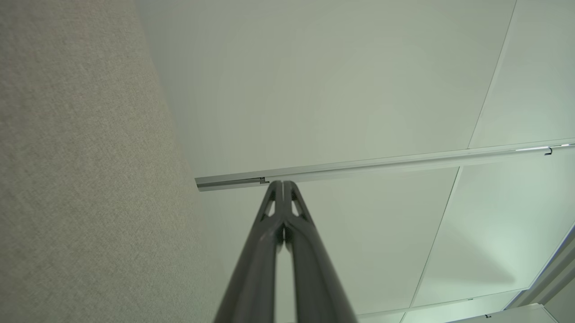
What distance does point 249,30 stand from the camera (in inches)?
22.42

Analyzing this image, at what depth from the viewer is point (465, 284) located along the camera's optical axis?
1326 millimetres

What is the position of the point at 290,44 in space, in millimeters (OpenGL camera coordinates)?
(6, 344, -598)

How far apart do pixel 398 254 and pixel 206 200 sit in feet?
3.140

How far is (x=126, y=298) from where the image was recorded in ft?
0.667

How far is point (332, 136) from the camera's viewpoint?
74.7cm

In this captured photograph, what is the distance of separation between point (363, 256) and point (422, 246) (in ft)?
1.023

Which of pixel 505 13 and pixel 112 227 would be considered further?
pixel 505 13

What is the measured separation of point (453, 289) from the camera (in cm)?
133.7

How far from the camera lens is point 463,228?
1.056 meters

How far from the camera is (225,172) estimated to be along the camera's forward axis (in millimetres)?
766

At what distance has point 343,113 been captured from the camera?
711mm

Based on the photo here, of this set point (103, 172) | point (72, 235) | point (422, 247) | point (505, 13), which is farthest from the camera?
point (422, 247)

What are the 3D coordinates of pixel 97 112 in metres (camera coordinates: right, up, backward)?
(-0.179, 0.053, -0.198)

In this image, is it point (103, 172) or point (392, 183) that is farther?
point (392, 183)

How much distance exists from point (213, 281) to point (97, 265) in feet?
1.065

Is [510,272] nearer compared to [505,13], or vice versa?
[505,13]

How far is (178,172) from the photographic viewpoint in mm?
368

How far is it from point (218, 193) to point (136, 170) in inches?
22.81

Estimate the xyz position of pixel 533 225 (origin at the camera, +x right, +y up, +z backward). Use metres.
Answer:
(1.333, -0.308, -1.123)

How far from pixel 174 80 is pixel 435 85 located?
2.626 feet

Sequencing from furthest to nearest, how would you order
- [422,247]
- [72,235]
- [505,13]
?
[422,247] → [505,13] → [72,235]

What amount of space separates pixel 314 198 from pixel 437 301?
49.75 inches
